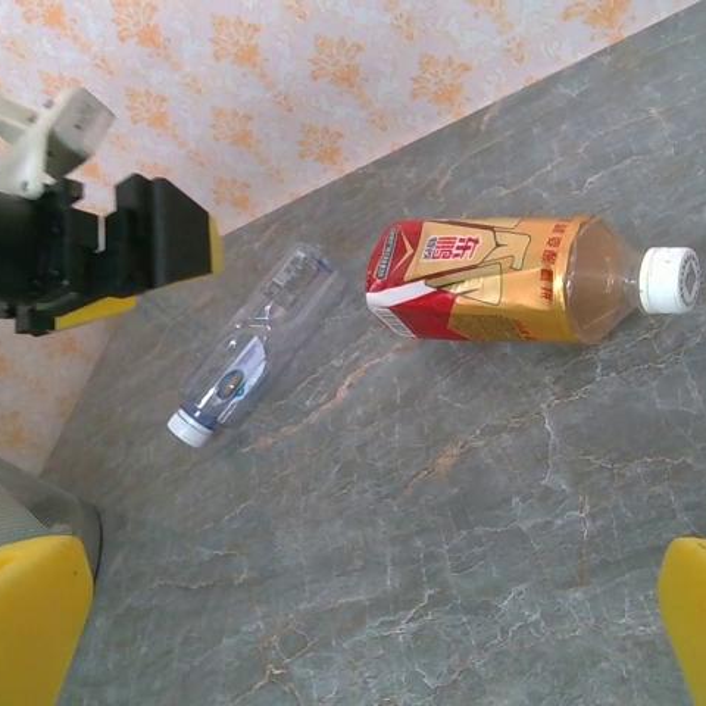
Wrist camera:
Scanned at equal distance, which of the white cap at (668, 283) or the red-and-gold labelled bottle at (561, 280) would fill more pixels of a time-of-flight sensor's image? Answer: The red-and-gold labelled bottle.
Which side of the white cap at (668, 283), left or right in the camera view, faces away from the red-and-gold labelled bottle at (561, 280)? Answer: Right.
From the camera's viewpoint, would 'go left of the red-and-gold labelled bottle at (561, 280)' be a good hint for finding the white cap at (668, 283)? Answer: No.
